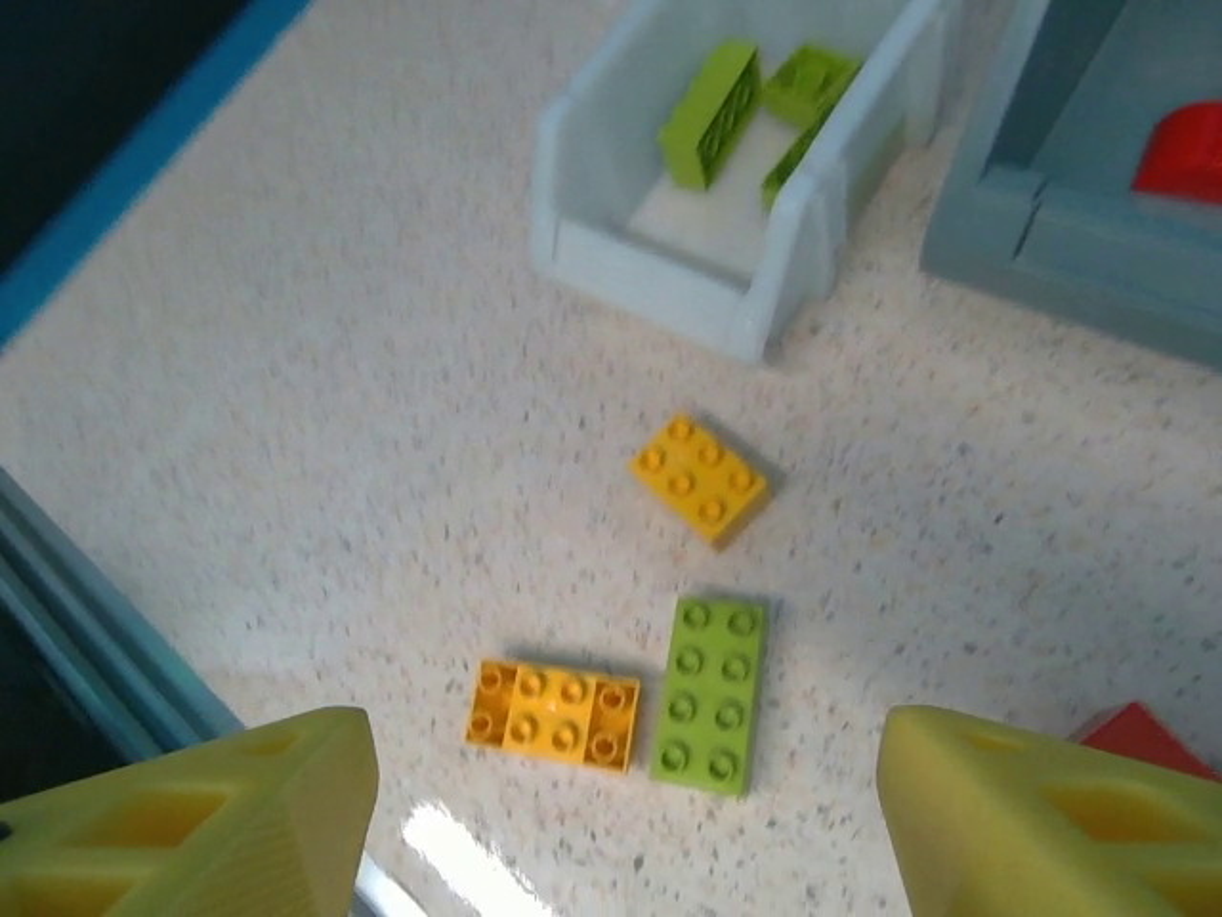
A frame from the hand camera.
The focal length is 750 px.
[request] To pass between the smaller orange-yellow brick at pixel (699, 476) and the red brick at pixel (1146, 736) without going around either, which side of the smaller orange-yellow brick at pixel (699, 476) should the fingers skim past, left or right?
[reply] right
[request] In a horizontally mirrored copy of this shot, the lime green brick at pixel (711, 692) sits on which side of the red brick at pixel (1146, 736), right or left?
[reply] right
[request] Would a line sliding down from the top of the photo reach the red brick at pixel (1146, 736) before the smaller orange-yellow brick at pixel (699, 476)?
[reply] no
